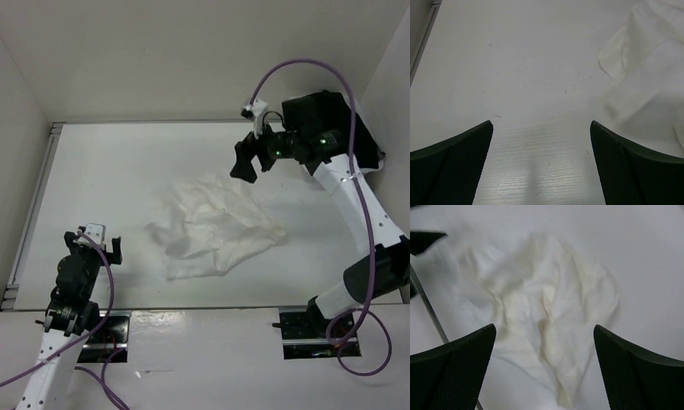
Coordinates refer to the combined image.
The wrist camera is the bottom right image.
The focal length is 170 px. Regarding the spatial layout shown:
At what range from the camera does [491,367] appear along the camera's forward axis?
16.71 inches

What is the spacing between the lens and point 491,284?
446 mm

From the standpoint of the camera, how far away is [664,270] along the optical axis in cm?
39.4

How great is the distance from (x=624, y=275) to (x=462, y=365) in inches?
15.76

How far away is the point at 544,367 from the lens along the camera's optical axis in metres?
0.408

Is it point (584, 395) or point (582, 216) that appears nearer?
point (584, 395)

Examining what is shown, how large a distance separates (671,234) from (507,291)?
428mm

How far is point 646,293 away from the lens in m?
0.395

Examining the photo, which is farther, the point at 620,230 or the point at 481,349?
the point at 620,230

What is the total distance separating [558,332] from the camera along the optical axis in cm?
41.2

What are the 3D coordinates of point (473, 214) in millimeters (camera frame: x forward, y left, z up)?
(474, 220, 262)

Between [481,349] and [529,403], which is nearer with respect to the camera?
[481,349]

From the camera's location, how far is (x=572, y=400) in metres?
0.393

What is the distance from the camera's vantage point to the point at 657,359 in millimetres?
75

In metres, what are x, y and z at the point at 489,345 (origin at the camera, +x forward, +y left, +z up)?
(0.133, 0.049, -0.031)

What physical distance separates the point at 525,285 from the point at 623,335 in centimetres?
26.7

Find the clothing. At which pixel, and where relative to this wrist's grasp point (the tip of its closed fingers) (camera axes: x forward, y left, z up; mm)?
[547,303], offset (272, 3, 26)

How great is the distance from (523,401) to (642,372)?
1.342 ft
